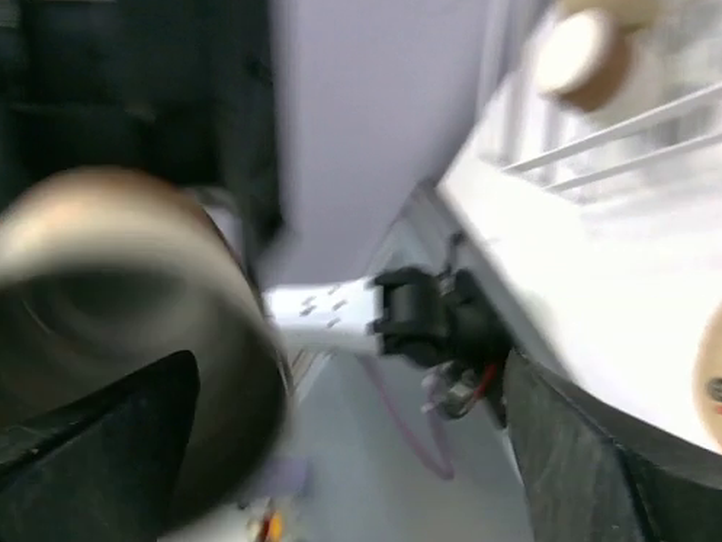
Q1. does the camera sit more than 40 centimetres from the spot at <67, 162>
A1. nope

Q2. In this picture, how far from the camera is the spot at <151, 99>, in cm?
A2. 21.8 centimetres

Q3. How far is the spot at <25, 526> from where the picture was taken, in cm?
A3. 7.6 centimetres

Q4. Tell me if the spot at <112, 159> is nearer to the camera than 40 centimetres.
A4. yep

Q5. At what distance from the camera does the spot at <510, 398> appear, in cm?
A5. 14.2 centimetres

